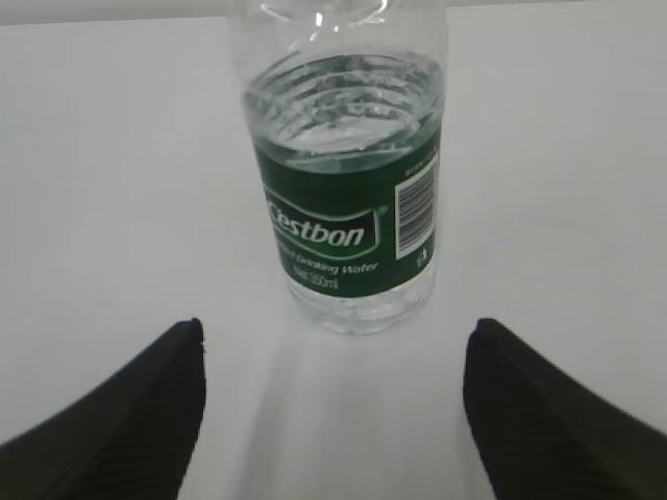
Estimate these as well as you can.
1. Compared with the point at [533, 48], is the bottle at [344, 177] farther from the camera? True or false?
False.
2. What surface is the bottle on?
It is on a plain, smooth, whitish-grey surface.
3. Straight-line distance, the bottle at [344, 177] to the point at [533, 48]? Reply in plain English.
Between the bottle at [344, 177] and the point at [533, 48], the distance is 10.2 inches.
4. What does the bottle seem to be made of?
Clear plastic
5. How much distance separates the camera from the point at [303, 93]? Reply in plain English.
The z-distance from the camera to the point at [303, 93] is 4.8 inches.
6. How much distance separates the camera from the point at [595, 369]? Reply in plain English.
The z-distance from the camera to the point at [595, 369] is 6.6 inches.
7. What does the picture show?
A clear bottle of Cestbon drinking water with a green label stands on a pale surface, with two dark gripper fingers in the foreground.
